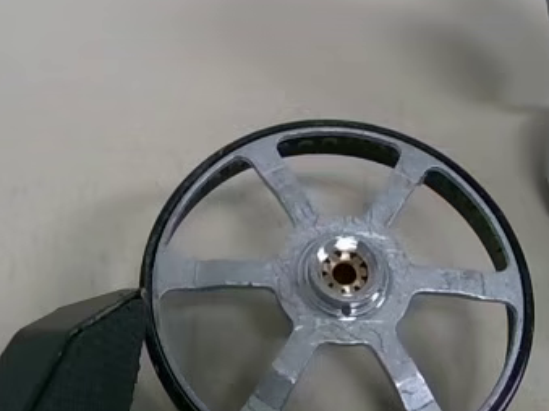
**Question:** dist the spoked rotor seen at (340, 300) to pixel (122, 154) in cm? Answer in JSON.
**Answer:** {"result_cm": 9.5}

**Question:** How far from the camera would you say the spoked rotor seen at (340, 300) is in cm? Answer in JSON.
**Answer:** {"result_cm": 12.3}

**Question:** Looking at this photo, what's the depth of pixel (311, 321) in cm? Answer in JSON.
**Answer:** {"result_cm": 12.6}

**Question:** What's nearer the camera in this picture, pixel (308, 321) or pixel (340, 180)? Answer in JSON.
**Answer:** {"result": "pixel (308, 321)"}

**Question:** Looking at this photo, what's the depth of pixel (17, 256) in cm? Answer in JSON.
**Answer:** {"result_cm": 16.2}

